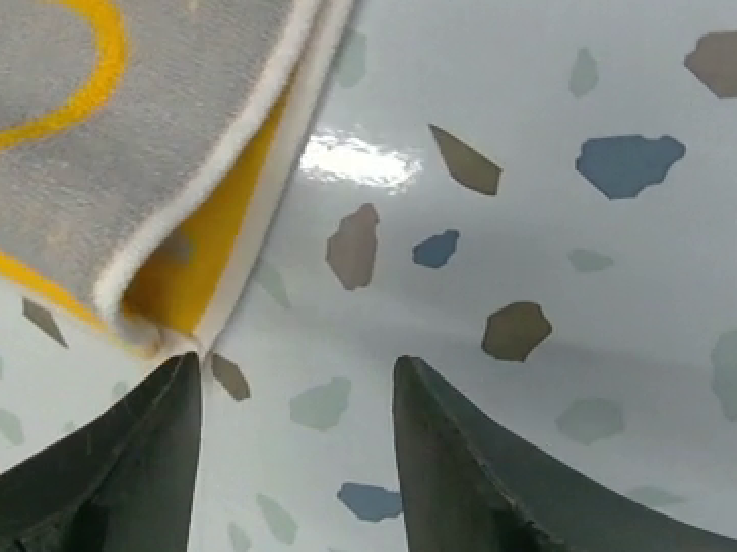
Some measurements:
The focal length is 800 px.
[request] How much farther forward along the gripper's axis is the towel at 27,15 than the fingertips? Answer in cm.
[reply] about 8.6 cm
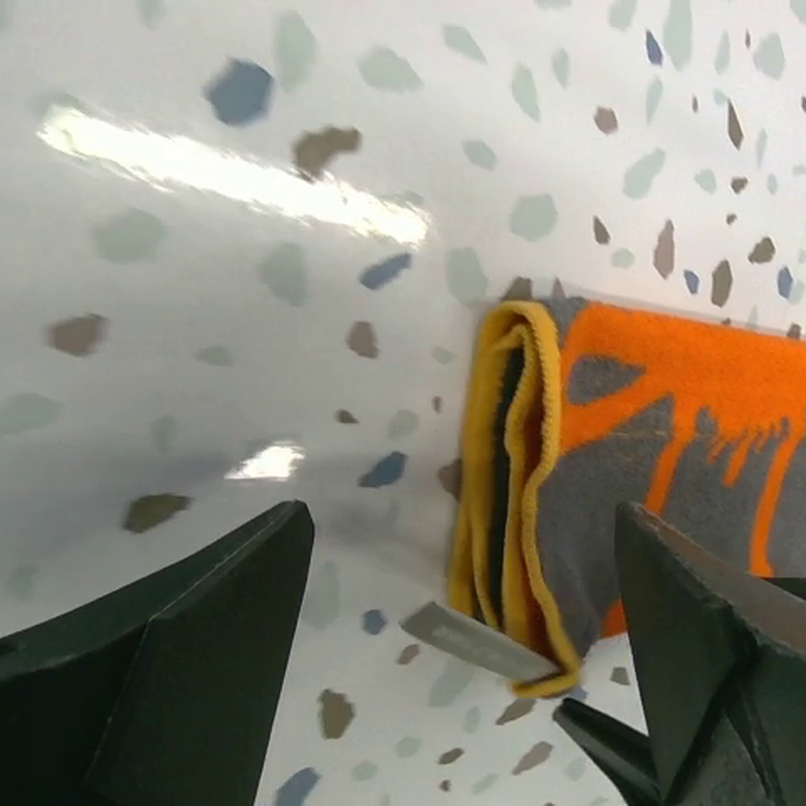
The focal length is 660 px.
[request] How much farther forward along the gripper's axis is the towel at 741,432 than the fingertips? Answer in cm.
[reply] about 9.4 cm
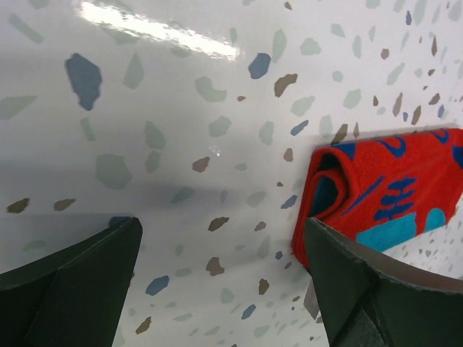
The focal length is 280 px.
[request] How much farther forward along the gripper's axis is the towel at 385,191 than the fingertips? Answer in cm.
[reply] about 7.5 cm
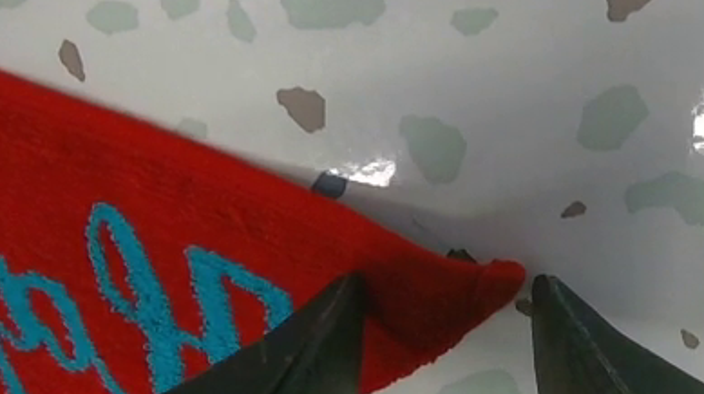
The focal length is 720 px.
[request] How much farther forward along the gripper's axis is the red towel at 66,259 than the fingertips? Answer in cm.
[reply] about 1.5 cm
